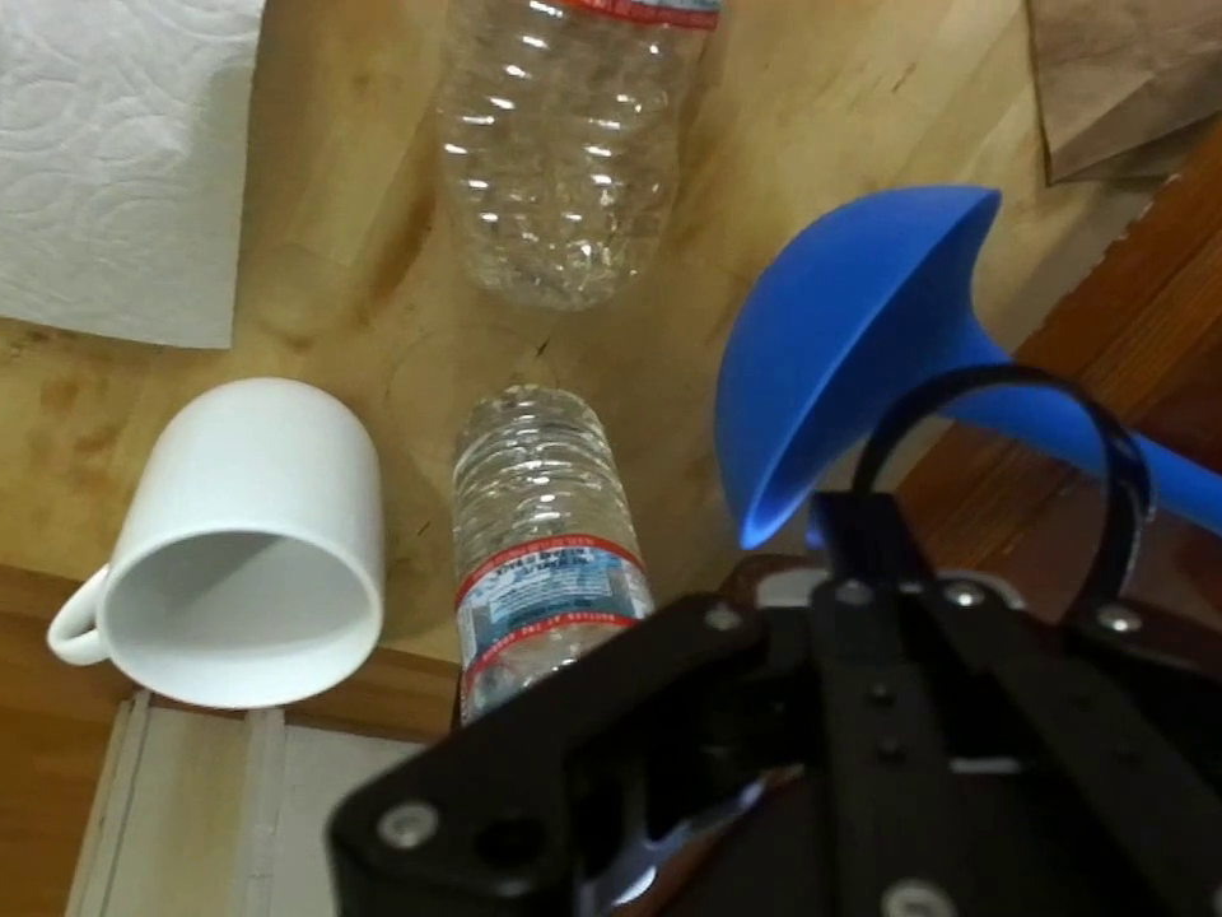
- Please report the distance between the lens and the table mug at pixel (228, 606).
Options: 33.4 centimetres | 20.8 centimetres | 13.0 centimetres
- 33.4 centimetres
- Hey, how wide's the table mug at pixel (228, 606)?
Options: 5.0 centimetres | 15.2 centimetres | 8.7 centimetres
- 8.7 centimetres
